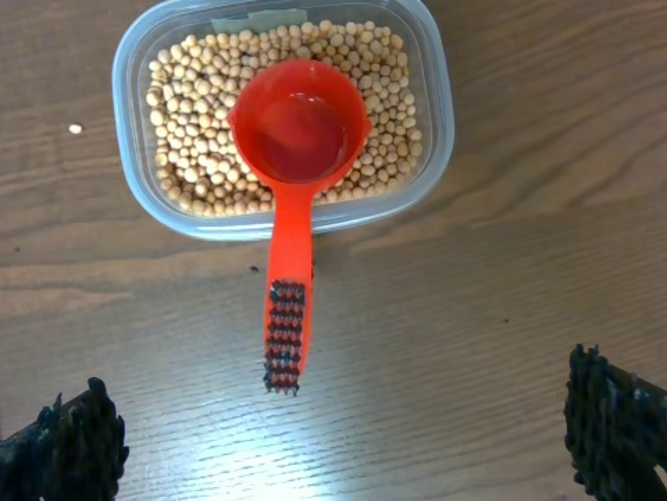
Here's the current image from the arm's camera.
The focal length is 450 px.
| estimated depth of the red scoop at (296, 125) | 0.224 metres. |
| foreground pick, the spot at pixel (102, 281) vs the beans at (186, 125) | The beans at (186, 125). |
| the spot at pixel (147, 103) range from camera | 0.222 metres. |
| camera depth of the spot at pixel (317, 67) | 0.218 metres. |
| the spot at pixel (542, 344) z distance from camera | 0.294 metres. |
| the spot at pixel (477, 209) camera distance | 0.292 metres. |
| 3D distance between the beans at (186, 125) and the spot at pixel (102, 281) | 0.119 metres. |
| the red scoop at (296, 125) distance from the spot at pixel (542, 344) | 0.209 metres. |
